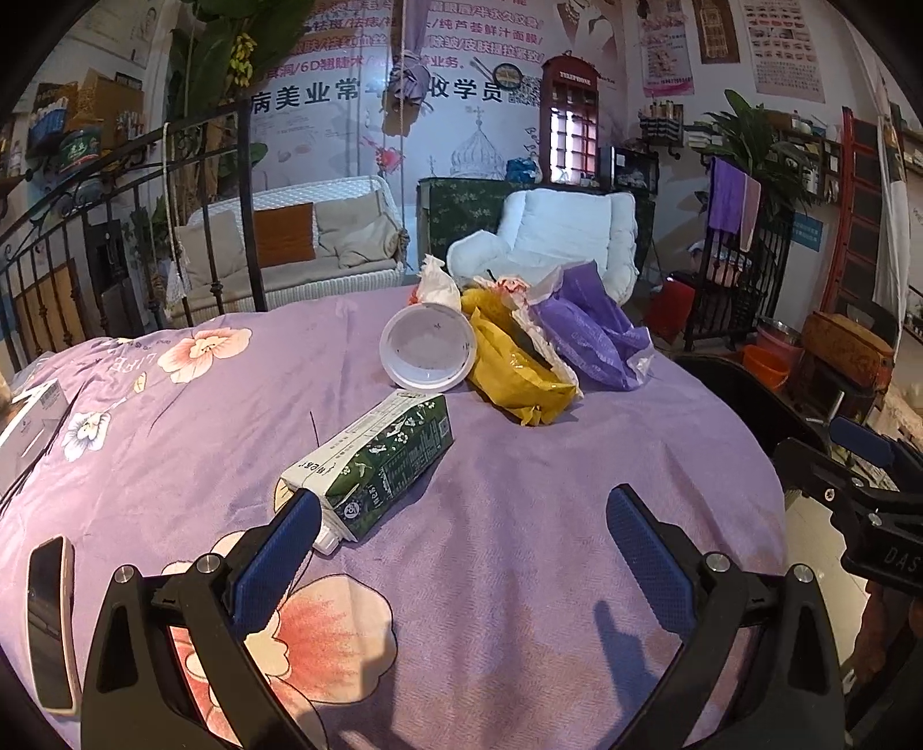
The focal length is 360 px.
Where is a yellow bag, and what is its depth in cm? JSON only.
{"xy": [507, 376], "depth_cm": 31.5}
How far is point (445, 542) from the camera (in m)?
0.20
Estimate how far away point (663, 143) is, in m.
2.05
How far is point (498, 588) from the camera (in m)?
0.17
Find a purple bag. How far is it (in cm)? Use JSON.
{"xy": [584, 323], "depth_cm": 33.7}
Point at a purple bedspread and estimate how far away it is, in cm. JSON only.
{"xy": [488, 615], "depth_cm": 15.5}
